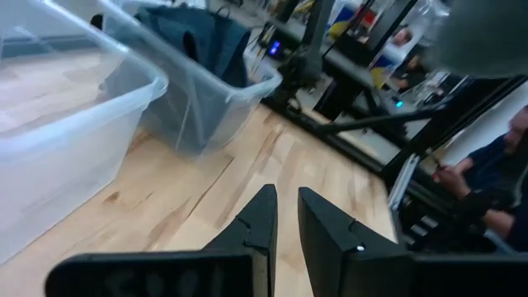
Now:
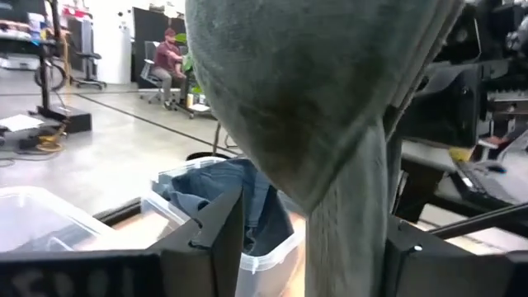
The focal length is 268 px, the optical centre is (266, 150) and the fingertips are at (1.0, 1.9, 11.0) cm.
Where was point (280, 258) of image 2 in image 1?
[250, 96]
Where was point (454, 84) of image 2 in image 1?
out of view
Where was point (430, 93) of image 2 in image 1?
out of view
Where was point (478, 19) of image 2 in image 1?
out of view
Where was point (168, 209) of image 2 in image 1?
[145, 30]
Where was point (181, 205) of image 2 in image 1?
[160, 30]
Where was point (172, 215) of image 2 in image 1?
[149, 38]
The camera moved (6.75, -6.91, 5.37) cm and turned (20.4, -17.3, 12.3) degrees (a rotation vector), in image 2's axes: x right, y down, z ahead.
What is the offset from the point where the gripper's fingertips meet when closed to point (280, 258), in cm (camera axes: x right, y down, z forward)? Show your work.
Match in image 1: (250, 96)
Lens distortion: small
Corrected for the turn = (250, 96) rotated by (-20.4, 17.3, -12.3) degrees = (331, 188)
Shift in y = 188 - 258 = -70 px
Pixels from centre = 188 - 150 = 38 px
Depth = (focal length * move down - pixels from centre * move ahead) / shift = (268 * (-6.91) - 38 * 5.37) / (-70) = (-1851.88 - 204.06) / (-70) = -2055.94 / (-70) = 29.4 cm
Right of the camera = (x - centre x) * depth / focal length = (280 - 266) * 29.4 / 268 = 1.5 cm
Down from the camera = (y - centre y) * depth / focal length = (258 - 150) * 29.4 / 268 = 11.8 cm
Offset = (right, down, depth) - fingertips = (1.5, 11.8, 29.4) - (1.0, 1.9, 11.0) = (0.5, 9.9, 18.4) cm
If I closed now, would that point be between the fingertips? no
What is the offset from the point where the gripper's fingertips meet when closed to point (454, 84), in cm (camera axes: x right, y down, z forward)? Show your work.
Match in image 1: out of view, so can't triangulate
Depth ≈ 18.8 cm
Right of the camera ≈ 13.4 cm
Down from the camera ≈ -4.7 cm
Offset = (right, down, depth) - fingertips = (13.4, -4.7, 18.8) - (1.0, 1.9, 11.0) = (12.4, -6.6, 7.8) cm
If I closed now, would that point be between the fingertips? no
